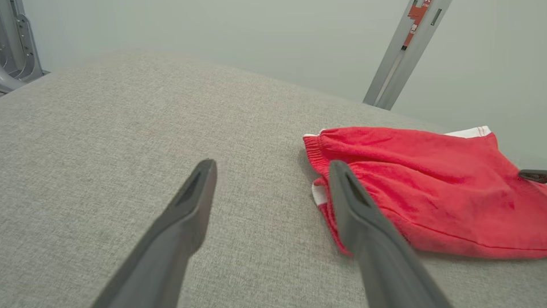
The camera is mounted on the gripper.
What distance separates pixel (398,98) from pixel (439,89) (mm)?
96
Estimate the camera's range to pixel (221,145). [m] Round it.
0.27
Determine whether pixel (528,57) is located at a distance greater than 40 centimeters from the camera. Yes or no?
yes
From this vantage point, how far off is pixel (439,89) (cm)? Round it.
70
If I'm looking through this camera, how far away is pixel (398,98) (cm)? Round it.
73
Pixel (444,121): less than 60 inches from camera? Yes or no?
yes
